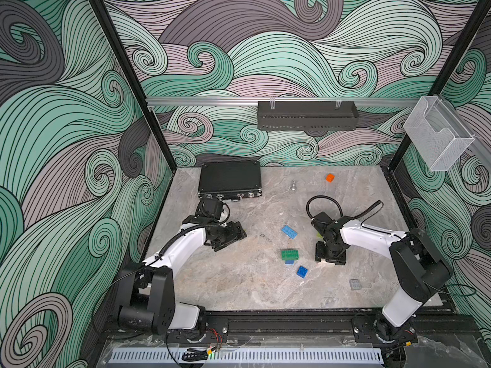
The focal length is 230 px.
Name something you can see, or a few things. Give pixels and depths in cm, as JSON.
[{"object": "dark green lego brick", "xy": [286, 255], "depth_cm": 86.6}, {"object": "white slotted cable duct", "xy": [119, 355], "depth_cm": 70.9}, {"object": "black hard case", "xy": [246, 181], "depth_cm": 110.5}, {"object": "grey lego plate", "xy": [355, 284], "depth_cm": 83.1}, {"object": "blue lego brick", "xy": [301, 271], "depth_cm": 86.1}]
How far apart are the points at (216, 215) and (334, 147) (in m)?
0.740
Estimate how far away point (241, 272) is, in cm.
87.9
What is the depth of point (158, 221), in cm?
103.0
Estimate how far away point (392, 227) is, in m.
1.012
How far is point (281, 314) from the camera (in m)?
0.788
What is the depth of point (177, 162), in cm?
125.2
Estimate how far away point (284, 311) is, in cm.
81.4
